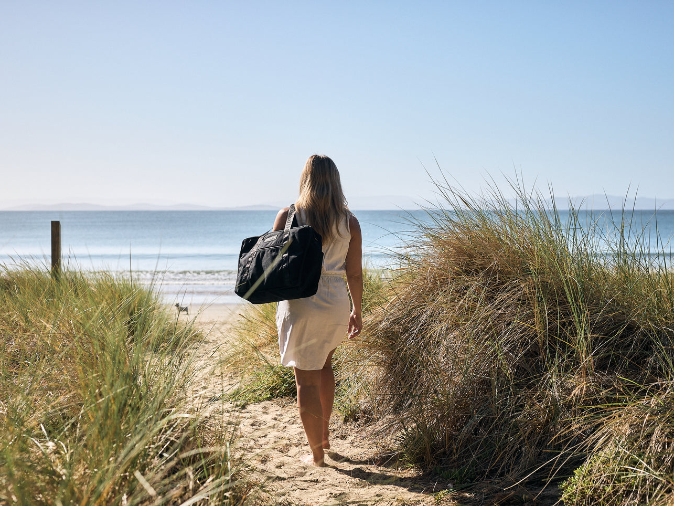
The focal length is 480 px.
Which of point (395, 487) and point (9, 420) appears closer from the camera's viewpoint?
point (9, 420)

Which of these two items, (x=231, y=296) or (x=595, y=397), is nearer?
(x=595, y=397)

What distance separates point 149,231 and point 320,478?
164 feet

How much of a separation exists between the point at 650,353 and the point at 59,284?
5626 mm

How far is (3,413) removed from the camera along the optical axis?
2.07 meters

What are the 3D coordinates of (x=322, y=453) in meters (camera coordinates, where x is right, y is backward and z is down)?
(-0.10, -3.26, 1.36)

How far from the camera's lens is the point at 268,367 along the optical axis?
4846 millimetres

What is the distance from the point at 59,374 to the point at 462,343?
7.83ft

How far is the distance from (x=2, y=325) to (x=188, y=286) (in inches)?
506

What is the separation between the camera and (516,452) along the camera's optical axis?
281cm

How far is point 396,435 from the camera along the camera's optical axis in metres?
3.43

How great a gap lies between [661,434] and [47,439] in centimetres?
256

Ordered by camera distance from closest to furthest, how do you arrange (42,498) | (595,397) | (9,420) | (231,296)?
(42,498) → (9,420) → (595,397) → (231,296)

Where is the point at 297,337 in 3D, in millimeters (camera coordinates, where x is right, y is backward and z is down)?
(-262, -3134, 555)

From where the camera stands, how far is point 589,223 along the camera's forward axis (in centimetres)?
368

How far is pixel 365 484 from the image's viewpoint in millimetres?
2974

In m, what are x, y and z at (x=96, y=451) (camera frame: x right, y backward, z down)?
(-0.86, -1.69, 0.71)

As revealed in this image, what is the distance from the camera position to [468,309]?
3246mm

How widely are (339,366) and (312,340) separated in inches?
47.0

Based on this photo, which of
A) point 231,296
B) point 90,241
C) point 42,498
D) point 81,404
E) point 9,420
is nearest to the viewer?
point 42,498

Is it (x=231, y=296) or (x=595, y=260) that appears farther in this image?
(x=231, y=296)

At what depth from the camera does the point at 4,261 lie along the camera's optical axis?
7485 mm

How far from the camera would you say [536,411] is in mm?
2774
